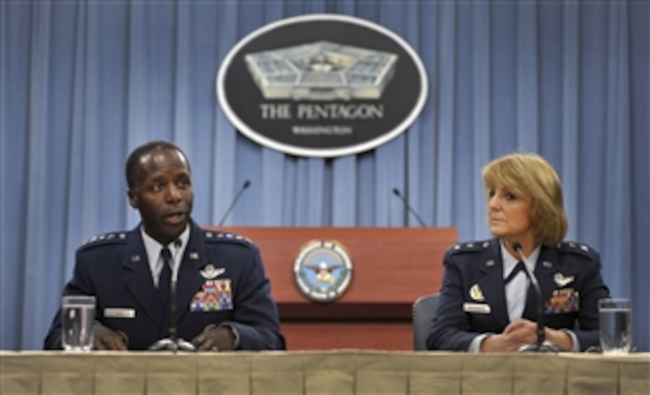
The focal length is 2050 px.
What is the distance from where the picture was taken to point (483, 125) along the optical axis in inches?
413

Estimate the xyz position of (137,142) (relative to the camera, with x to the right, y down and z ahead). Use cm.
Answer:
(-96, -28, 1055)

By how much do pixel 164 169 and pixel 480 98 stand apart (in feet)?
16.1

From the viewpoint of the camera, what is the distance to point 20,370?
3.97m

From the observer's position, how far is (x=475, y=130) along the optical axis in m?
10.5

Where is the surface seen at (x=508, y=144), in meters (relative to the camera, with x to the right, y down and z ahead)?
(0.94, -0.28, 10.59)

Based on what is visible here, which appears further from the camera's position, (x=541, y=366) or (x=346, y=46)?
(x=346, y=46)

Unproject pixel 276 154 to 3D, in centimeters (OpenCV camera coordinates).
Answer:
(-25, -22, 1057)

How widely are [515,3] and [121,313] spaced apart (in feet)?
17.7

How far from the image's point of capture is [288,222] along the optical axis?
1052 centimetres

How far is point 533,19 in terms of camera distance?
10.6 metres

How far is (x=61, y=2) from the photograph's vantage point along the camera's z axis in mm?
10770

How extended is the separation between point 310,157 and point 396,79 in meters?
0.61

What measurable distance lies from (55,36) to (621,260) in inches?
124

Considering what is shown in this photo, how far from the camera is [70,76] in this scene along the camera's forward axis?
35.0 ft

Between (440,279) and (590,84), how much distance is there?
2020 mm

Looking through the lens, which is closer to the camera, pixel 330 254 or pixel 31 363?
pixel 31 363

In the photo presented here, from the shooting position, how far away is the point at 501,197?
235 inches

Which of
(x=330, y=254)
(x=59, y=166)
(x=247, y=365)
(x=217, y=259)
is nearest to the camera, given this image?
(x=247, y=365)

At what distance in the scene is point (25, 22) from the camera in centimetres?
1078

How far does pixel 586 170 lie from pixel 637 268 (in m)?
0.57

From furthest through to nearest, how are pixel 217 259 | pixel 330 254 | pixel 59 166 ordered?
pixel 59 166 > pixel 330 254 > pixel 217 259
